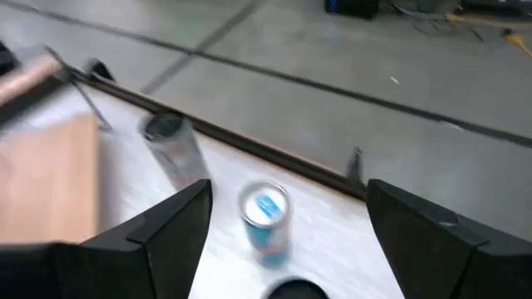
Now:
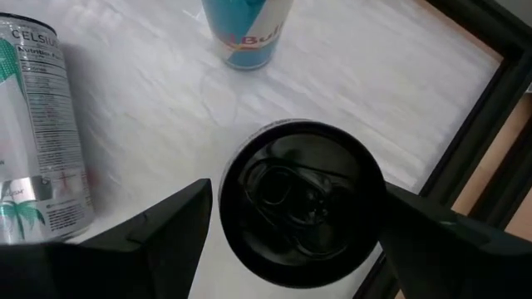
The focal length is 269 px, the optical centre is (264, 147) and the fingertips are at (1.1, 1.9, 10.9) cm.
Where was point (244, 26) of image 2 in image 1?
[267, 240]
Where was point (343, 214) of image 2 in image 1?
out of view
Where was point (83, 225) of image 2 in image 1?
out of view
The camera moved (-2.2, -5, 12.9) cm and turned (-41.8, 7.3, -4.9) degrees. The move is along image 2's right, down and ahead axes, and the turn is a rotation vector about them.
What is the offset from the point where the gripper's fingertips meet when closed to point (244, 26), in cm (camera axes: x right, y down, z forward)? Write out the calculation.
In image 1: (267, 240)
Lens distortion: small, but the shift is too small to rely on once the turn is undone
Depth by eye ≈ 14.3 cm
Right of the camera = (x − centre x) × depth ÷ focal length = (244 − 264) × 14.3 ÷ 269 = -1.1 cm
Down from the camera = (y − centre y) × depth ÷ focal length = (26 − 147) × 14.3 ÷ 269 = -6.4 cm
Offset = (right, down, depth) − fingertips = (-1.1, -6.4, 14.3) − (1.1, 1.9, 10.9) = (-2.2, -8.3, 3.4) cm
Would closing now pinch that exact spot? no
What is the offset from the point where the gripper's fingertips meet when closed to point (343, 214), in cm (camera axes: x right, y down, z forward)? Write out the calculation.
In image 1: out of view, so can't triangulate
Depth by eye ≈ 9.3 cm
Right of the camera = (x − centre x) × depth ÷ focal length = (343 − 264) × 9.3 ÷ 269 = 2.7 cm
Down from the camera = (y − centre y) × depth ÷ focal length = (214 − 147) × 9.3 ÷ 269 = 2.3 cm
Offset = (right, down, depth) − fingertips = (2.7, 2.3, 9.3) − (1.1, 1.9, 10.9) = (1.6, 0.4, -1.6) cm
Would closing now pinch that exact spot? yes
